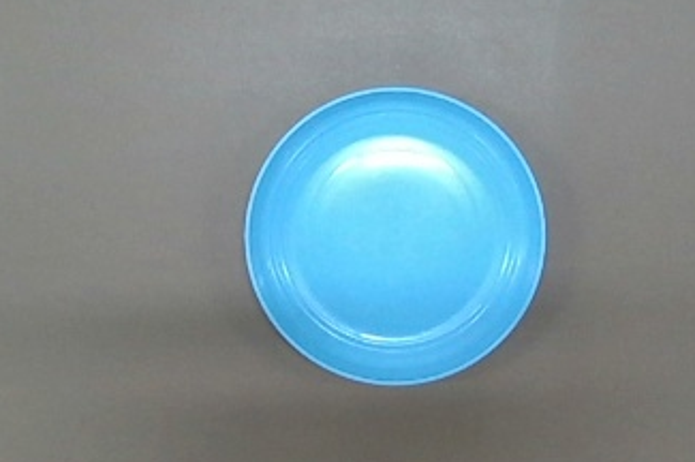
[request] How broad is the blue plate at (394, 219)?
[reply] 19.8 cm
[request] How far back from the lens is the blue plate at (394, 219)?
[reply] 56.4 cm
